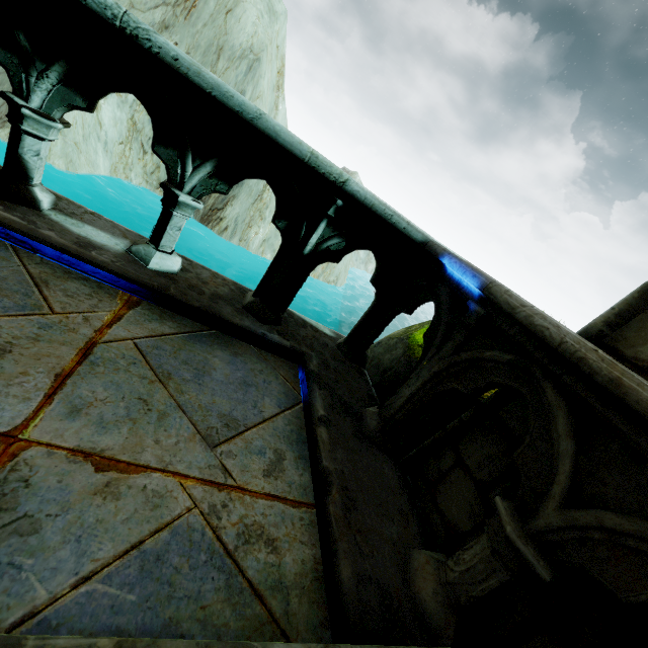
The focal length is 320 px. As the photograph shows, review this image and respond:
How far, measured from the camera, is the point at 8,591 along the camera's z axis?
2.93ft

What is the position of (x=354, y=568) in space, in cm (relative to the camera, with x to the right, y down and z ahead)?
(13, 106, 140)

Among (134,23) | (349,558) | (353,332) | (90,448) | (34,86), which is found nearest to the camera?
(90,448)

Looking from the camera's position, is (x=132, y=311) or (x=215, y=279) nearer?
(x=132, y=311)

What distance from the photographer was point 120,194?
61.5ft

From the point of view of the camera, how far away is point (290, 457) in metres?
1.86

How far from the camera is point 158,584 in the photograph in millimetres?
1087

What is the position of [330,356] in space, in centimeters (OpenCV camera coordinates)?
(6, 29, 288)

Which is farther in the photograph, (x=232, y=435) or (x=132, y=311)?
(x=132, y=311)

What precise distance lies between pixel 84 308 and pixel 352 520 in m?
1.87

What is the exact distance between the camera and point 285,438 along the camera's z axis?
1950 millimetres

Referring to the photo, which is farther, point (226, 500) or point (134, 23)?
point (134, 23)

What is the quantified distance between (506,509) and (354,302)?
35.1 m

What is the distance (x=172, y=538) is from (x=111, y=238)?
81.4 inches

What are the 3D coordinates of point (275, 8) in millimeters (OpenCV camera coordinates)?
(-3071, -20138, 20688)

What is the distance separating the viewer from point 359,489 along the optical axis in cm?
179

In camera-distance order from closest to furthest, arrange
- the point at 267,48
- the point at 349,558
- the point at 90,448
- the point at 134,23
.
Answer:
the point at 90,448, the point at 349,558, the point at 134,23, the point at 267,48

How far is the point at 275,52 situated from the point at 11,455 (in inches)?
1099

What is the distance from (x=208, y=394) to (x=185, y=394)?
131 mm

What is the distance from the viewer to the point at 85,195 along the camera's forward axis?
16703 mm

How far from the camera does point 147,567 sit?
111cm

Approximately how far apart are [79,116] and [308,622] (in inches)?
851

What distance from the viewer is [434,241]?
8.14ft
